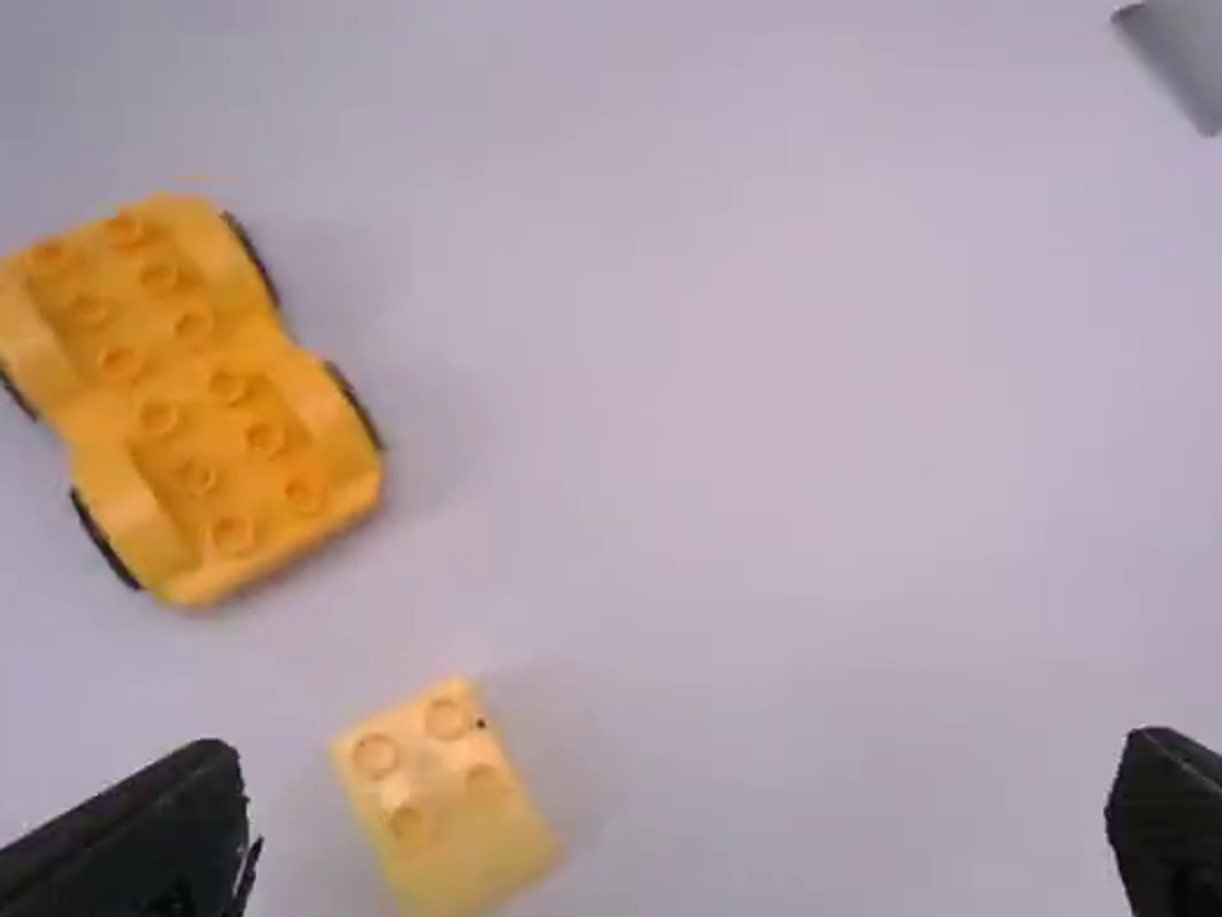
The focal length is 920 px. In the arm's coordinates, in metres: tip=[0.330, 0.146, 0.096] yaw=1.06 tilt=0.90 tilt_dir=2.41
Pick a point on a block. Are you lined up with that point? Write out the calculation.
Block: at (450, 820)
Where the gripper would land if lowered vertically: (549, 826)
Error right in the picture ≈ -0.022 m
Error up in the picture ≈ 0.000 m
Picture right, in the arm's axes = (cos(yaw), sin(yaw)) = (cos(1.06), sin(1.06)) = (0.489, 0.872)
Picture up, in the arm's axes = (-sin(yaw), cos(yaw)) = (-0.872, 0.489)
Move = error right × picture right + error up × picture up = -0.022 × (0.489, 0.872) + 0.000 × (-0.872, 0.489) = (-0.011, -0.019) m
New position = tip + move = (0.330, 0.146) + (-0.011, -0.019) = (0.319, 0.127) m
Distance to move = √((-0.011)² + (-0.019)²) = 0.022 m
Lined up (within 0.02 m)? 0.022 ≥ 0.02, so no
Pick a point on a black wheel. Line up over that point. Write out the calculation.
Black wheel: at (87, 522)
Where the gripper would land if lowered vertically: (549, 826)
Error right in the picture ≈ -0.103 m
Error up in the picture ≈ 0.059 m
Picture right, in the arm's axes = (cos(yaw), sin(yaw)) = (cos(1.06), sin(1.06)) = (0.489, 0.872)
Picture up, in the arm's axes = (-sin(yaw), cos(yaw)) = (-0.872, 0.489)
Move = error right × picture right + error up × picture up = -0.103 × (0.489, 0.872) + 0.059 × (-0.872, 0.489) = (-0.102, -0.061) m
New position = tip + move = (0.330, 0.146) + (-0.102, -0.061) = (0.228, 0.085) m
Distance to move = √((-0.102)² + (-0.061)²) = 0.119 m
Lined up before the move (within 0.02 m)? 0.119 ≥ 0.02, so no
